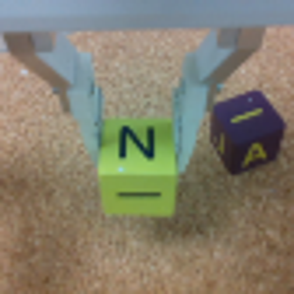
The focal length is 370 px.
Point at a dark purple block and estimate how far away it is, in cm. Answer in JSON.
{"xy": [246, 138], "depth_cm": 21.8}
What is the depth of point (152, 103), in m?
0.290
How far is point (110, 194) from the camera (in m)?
0.191
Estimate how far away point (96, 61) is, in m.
0.325
